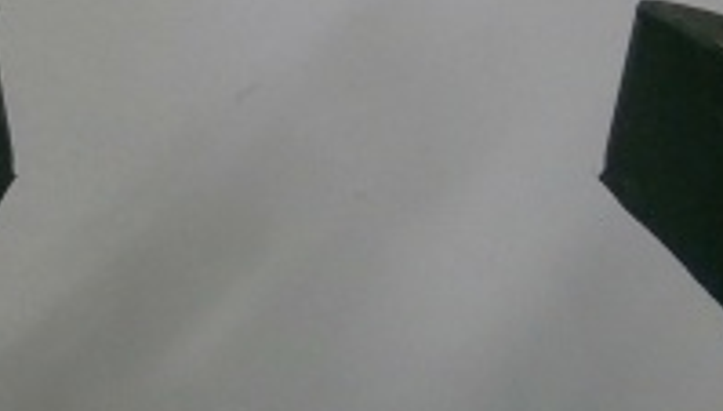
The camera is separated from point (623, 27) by one hundred eighty-two millimetres.
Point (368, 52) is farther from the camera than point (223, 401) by twenty-two millimetres.
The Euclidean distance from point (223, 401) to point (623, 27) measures one hundred eighteen millimetres.
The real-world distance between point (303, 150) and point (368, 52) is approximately twenty-seven millimetres.
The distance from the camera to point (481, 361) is one hundred fifty-eight millimetres.
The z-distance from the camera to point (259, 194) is one hundred fifty-six millimetres.
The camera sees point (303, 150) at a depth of one hundred sixty millimetres.
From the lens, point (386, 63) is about one hundred sixty-eight millimetres away.
